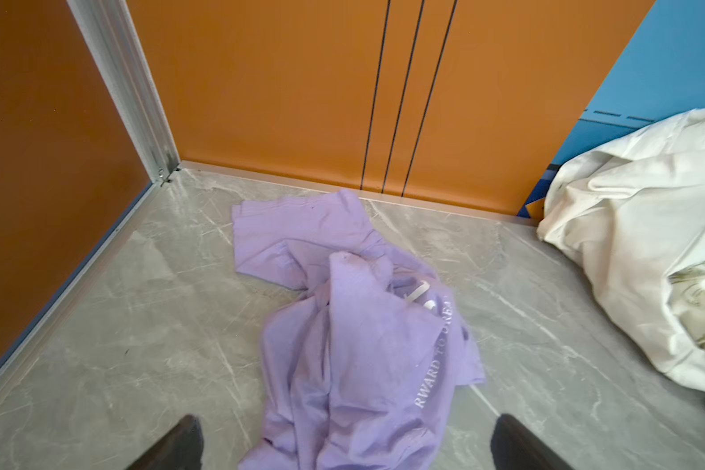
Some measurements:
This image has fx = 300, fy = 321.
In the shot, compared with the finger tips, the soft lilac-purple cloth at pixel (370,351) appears higher.
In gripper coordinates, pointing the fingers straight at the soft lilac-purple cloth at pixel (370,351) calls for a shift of 19 millimeters to the right and 89 millimeters down.
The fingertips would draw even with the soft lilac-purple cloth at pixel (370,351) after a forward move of 133 millimeters.
